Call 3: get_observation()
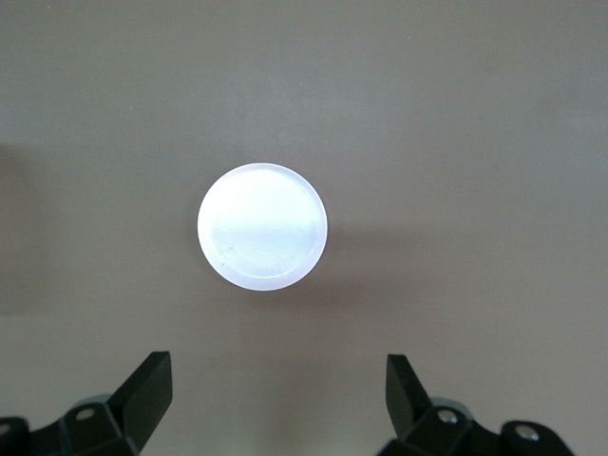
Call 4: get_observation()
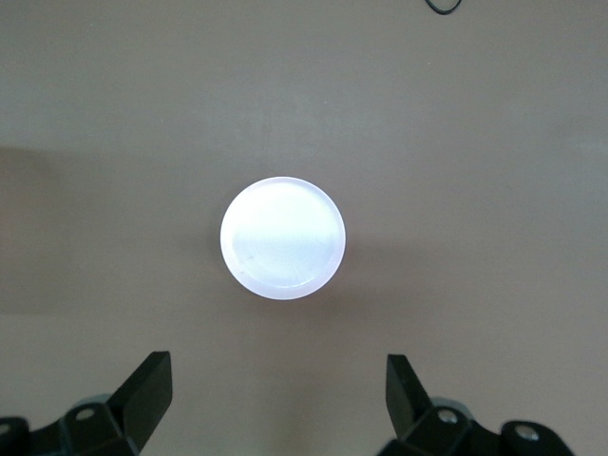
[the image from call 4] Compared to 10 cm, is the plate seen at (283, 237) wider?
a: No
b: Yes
b
